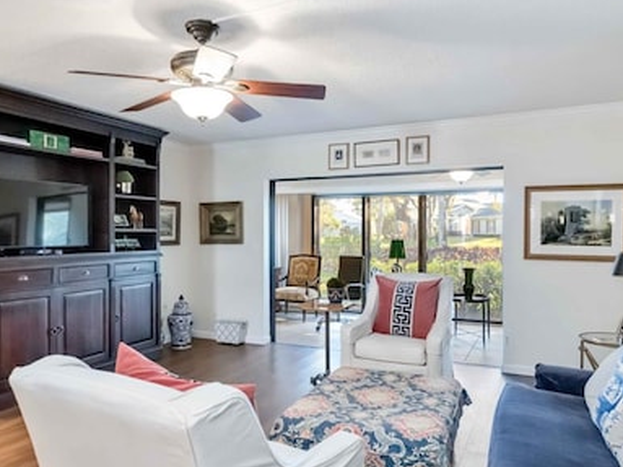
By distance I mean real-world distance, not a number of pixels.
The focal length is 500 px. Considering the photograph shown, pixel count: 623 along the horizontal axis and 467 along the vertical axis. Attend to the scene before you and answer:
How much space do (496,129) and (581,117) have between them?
27.7 inches

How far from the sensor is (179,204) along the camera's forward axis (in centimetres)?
605

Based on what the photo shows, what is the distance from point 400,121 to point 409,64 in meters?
1.69

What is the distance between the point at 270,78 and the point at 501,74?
5.26ft

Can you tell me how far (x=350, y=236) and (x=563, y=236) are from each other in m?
4.51

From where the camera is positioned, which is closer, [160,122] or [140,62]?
[140,62]

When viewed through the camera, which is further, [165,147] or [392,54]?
[165,147]

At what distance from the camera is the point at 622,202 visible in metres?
4.42

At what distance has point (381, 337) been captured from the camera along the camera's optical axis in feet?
12.8

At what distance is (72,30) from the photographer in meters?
2.72

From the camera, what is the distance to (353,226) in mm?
8809

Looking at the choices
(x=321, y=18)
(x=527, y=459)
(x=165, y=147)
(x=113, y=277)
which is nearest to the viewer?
(x=527, y=459)

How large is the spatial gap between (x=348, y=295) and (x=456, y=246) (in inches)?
73.9

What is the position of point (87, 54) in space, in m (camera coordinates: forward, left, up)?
(3.08, 1.38, 1.10)

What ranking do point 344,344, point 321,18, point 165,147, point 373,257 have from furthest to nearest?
1. point 373,257
2. point 165,147
3. point 344,344
4. point 321,18

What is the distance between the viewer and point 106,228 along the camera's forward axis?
4.67 metres

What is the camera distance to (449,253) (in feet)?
26.7

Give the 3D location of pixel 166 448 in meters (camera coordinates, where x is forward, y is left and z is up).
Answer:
(1.19, 0.35, -0.51)

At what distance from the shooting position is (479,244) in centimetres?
796

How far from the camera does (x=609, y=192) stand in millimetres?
4462

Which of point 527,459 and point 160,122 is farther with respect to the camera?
point 160,122

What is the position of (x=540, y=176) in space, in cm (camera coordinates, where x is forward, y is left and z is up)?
(471, -210, 52)

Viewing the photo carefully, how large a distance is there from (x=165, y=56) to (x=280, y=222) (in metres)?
5.88
